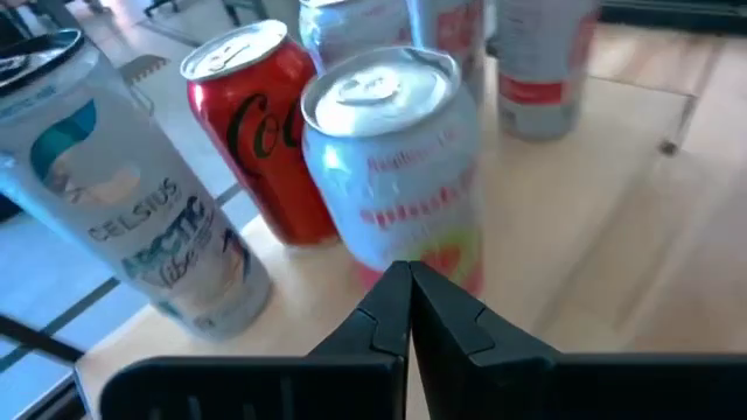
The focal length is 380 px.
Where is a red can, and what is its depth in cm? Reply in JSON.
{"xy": [248, 71], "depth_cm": 16.3}
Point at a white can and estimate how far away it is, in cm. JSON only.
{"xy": [447, 21], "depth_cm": 24.9}
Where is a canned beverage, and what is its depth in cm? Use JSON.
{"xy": [97, 174], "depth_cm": 13.2}
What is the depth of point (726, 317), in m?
0.208
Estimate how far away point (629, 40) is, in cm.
40.7
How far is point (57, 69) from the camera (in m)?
0.118
